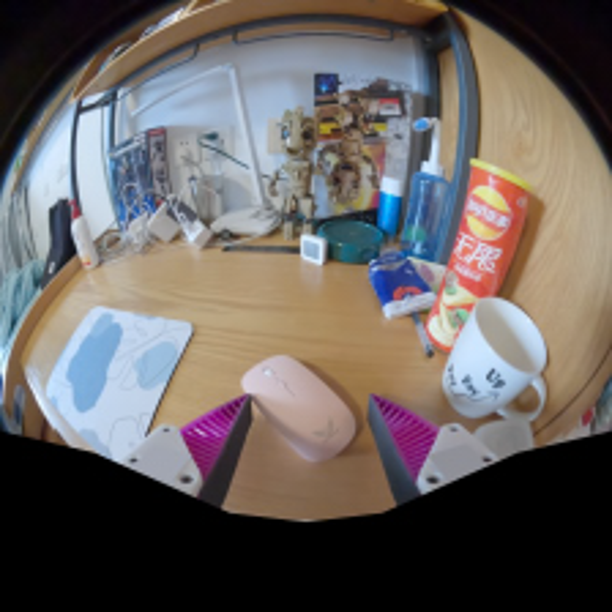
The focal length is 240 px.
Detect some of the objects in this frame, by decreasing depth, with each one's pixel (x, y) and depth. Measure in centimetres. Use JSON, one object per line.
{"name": "green round container", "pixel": [353, 241], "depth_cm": 39.9}
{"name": "blue bottle with white cap", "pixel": [392, 189], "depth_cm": 39.1}
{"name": "small white digital clock", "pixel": [312, 247], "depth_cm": 38.4}
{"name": "blue bottle with white cap", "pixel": [427, 214], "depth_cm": 34.9}
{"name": "beige robot figure", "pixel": [299, 140], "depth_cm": 32.9}
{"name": "blue snack packet", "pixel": [397, 282], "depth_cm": 31.8}
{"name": "white mug", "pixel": [498, 348], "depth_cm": 19.4}
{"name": "pink computer mouse", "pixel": [301, 408], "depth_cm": 18.2}
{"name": "red chip canister", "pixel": [495, 206], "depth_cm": 13.8}

